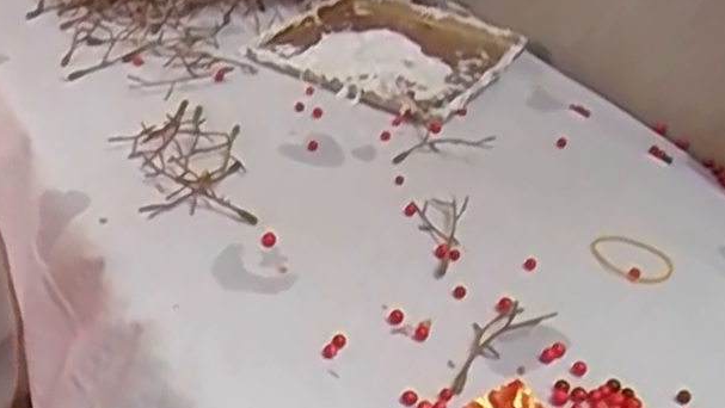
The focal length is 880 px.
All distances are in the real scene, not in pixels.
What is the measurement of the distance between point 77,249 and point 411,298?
0.656 ft

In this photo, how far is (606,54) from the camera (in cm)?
76.2

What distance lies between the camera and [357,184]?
2.017 feet

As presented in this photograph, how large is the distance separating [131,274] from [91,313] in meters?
0.039

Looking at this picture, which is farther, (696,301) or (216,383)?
(696,301)

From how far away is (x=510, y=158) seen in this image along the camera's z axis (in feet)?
2.069

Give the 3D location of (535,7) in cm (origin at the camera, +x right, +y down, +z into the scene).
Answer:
(17.1, -19.5, 88.1)

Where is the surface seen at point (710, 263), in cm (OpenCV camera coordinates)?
(22.7, 3.9, 58.2)

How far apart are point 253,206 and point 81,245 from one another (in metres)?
0.108

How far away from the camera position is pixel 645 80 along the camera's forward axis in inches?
28.25

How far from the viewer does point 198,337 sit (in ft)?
1.515

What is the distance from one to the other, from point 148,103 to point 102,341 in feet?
0.766

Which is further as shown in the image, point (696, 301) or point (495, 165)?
point (495, 165)

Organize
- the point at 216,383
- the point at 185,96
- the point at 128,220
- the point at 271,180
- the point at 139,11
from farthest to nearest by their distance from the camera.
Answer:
the point at 139,11 > the point at 185,96 > the point at 271,180 > the point at 128,220 > the point at 216,383

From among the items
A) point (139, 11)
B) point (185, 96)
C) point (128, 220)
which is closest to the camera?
point (128, 220)

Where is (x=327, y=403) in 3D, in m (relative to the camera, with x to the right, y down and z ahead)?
(-0.017, 0.098, 0.430)

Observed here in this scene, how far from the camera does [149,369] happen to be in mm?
443

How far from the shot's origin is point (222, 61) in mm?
722

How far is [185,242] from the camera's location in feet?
1.730

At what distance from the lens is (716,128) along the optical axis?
0.673 meters

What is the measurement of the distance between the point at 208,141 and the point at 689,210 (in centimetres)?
34.0

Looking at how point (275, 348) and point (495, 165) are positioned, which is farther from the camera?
point (495, 165)

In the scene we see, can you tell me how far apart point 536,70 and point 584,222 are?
300 mm
